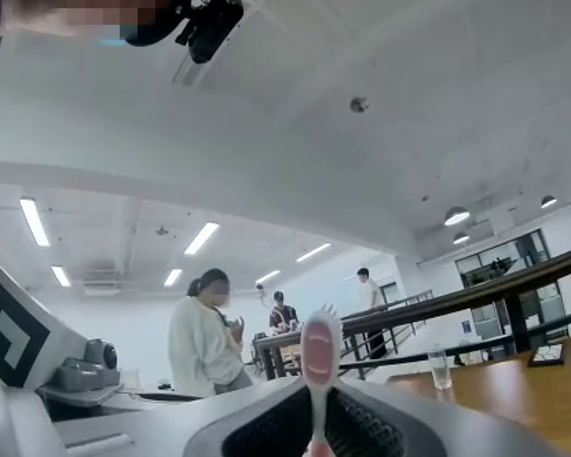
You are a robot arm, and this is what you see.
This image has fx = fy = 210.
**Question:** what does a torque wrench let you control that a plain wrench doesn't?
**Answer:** how tightly a fastener is turned

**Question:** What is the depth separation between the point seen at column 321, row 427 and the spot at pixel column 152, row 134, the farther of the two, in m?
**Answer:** 1.49

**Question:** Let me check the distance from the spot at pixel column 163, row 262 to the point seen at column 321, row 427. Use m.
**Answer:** 6.56

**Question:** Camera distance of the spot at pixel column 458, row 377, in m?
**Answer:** 0.42

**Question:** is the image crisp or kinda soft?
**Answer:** soft, low-res, wide-angle distortion

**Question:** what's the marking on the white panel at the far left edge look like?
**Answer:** nested angular black-and-white shapes, like a fiducial tag

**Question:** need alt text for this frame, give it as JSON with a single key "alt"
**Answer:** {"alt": "Wide-angle gripper camera view of a pink and white utensil-like object held in dark jaws, with people standing in a bright white room behind"}

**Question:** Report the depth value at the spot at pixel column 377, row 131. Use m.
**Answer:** 2.99

